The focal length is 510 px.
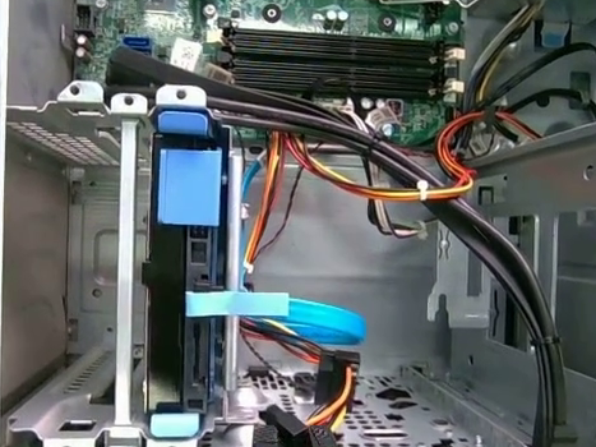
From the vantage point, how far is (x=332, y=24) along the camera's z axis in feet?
1.080

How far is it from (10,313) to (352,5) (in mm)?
270

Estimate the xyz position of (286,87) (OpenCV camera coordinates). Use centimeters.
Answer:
(-0.8, -8.4, 31.7)

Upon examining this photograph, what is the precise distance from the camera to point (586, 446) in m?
0.213

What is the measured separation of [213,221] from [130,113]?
47 mm

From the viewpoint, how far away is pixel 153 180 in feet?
0.579

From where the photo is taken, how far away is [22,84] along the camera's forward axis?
22.0 cm

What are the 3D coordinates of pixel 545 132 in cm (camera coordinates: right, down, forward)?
(17.1, -6.3, 36.2)

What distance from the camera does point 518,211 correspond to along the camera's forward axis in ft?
0.895

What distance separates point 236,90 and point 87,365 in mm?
163

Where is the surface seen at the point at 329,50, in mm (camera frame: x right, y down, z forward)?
(19, -108, 323)

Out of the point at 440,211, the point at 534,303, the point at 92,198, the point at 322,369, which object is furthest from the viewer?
the point at 92,198

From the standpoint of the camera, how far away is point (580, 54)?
14.38 inches

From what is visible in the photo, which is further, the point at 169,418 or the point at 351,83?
the point at 351,83

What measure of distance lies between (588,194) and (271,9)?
8.37 inches

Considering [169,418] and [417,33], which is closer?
[169,418]

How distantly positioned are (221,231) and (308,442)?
0.261ft

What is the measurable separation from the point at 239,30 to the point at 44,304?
0.650 feet

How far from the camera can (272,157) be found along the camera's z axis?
0.869 ft

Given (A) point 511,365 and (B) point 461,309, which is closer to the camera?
(A) point 511,365

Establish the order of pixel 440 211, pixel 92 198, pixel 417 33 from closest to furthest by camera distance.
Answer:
pixel 440 211
pixel 92 198
pixel 417 33

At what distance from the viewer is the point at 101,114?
0.183 meters

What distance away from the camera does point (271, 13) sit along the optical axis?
1.062 ft
